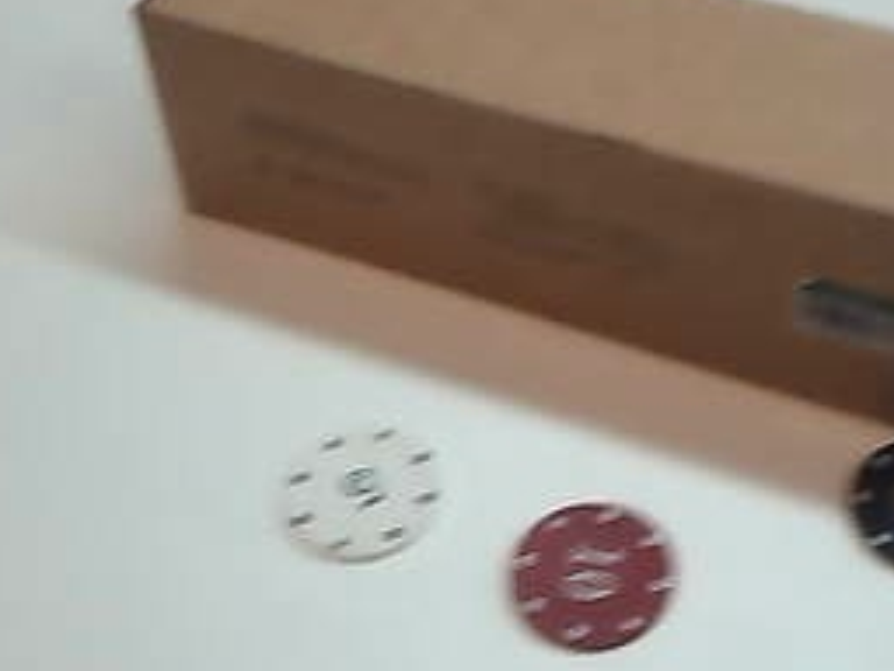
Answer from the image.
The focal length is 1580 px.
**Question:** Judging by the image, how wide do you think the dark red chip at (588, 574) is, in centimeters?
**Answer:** Approximately 3.8 cm

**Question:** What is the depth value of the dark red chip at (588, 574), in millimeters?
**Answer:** Approximately 363 mm

